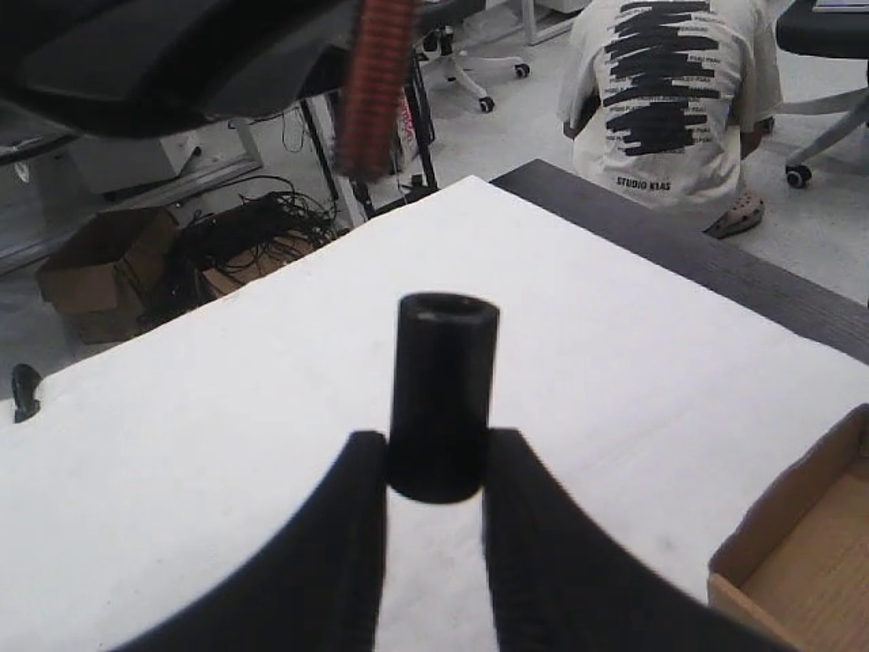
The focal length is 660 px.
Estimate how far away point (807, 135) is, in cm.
215.3
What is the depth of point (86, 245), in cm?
208.3
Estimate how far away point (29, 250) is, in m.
2.628
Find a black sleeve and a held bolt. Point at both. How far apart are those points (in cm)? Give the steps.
Black sleeve: pixel (444, 395), depth ≈ 11.3 cm
Held bolt: pixel (375, 82), depth ≈ 11.1 cm
Difference across the image ≈ 5.4 cm
Depth difference = 11.3 - 11.1 = 0.2 cm
Total distance = sqrt(difference across the image^2 + depth difference^2) = sqrt(5.4^2 + 0.2^2) = 5.4 cm
